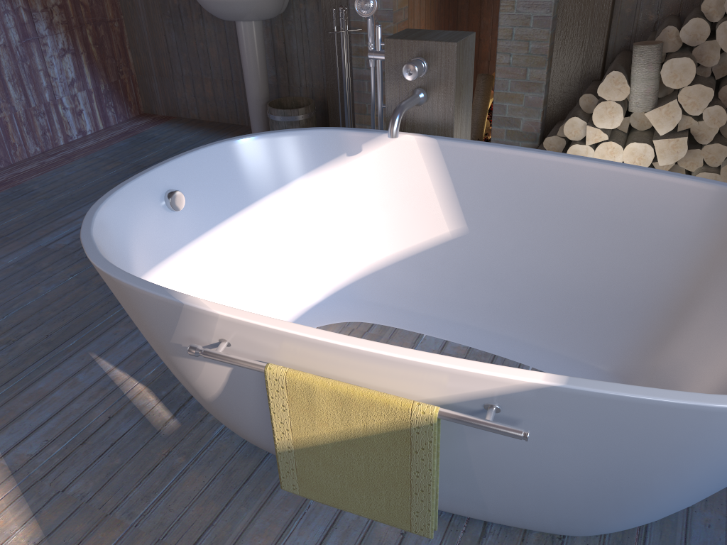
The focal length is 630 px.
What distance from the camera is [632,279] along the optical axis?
193 centimetres

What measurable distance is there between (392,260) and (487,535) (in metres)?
1.07

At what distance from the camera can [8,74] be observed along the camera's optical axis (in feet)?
12.7

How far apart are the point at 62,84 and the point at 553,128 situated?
319cm

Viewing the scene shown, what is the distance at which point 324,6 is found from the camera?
12.2 feet

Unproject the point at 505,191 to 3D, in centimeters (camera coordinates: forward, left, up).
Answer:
(209, -47, 27)

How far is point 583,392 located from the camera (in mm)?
1056

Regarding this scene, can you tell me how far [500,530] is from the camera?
1.57 metres

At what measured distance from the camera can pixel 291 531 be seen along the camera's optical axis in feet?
5.25

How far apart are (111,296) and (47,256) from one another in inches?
22.0

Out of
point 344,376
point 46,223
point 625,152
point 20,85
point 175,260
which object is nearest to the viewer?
point 344,376

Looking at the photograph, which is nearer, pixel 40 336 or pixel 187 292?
pixel 187 292

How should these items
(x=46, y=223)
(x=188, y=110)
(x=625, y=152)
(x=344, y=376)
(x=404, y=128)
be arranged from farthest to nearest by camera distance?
(x=188, y=110) → (x=46, y=223) → (x=625, y=152) → (x=404, y=128) → (x=344, y=376)

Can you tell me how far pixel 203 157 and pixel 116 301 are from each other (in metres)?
0.79

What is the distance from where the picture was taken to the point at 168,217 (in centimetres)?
203

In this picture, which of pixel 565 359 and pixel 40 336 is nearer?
pixel 565 359

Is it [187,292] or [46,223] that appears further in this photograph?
[46,223]

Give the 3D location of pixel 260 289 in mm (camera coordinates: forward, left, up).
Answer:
(2304, 378, -61)

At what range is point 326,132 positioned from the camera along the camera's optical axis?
7.49 feet

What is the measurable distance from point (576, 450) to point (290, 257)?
1422 millimetres

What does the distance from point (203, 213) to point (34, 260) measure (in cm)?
122

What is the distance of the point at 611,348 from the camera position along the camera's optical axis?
2.00m

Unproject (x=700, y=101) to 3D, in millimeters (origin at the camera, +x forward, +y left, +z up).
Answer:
(2714, -1452, 739)
